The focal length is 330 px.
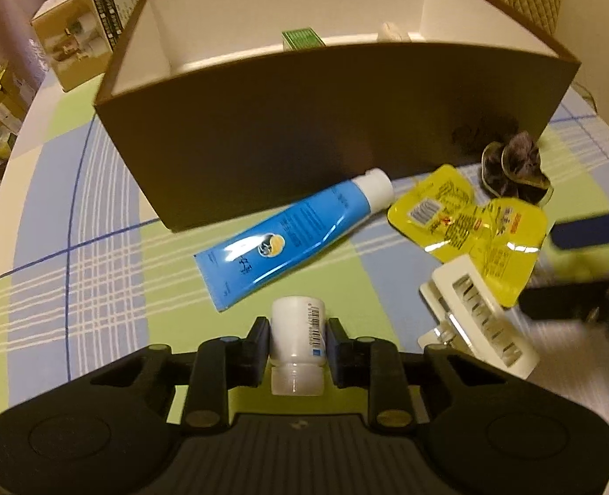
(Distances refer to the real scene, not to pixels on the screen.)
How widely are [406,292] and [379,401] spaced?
0.475 ft

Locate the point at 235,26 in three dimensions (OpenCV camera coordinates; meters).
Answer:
(-0.079, -0.257, 0.314)

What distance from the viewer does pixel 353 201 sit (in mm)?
211

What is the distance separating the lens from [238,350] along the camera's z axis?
0.354ft

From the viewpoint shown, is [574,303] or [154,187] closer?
[574,303]

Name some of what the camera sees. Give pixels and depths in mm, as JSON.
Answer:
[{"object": "blue tube", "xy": [289, 234], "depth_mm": 217}, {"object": "checked worktop", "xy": [87, 239], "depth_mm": 230}, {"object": "brown box", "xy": [330, 141], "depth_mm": 194}, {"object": "small white bottle", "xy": [297, 333], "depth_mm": 141}, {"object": "green packet", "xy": [301, 38], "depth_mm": 256}]

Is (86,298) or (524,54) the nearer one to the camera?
(524,54)

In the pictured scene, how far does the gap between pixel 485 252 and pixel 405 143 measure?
9.2 cm

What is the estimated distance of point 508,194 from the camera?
0.748 ft

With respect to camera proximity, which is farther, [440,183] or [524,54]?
[440,183]

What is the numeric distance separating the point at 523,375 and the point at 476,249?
0.294 feet

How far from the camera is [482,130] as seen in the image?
0.218 metres

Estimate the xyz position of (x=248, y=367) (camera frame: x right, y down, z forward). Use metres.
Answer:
(-0.019, 0.040, 0.104)

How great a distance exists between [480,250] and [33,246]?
368mm

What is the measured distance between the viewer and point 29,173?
0.887 ft

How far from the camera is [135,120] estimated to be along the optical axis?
0.140m

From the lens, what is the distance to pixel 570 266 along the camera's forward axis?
0.667 ft

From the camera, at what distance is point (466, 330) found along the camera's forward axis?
6.35 inches
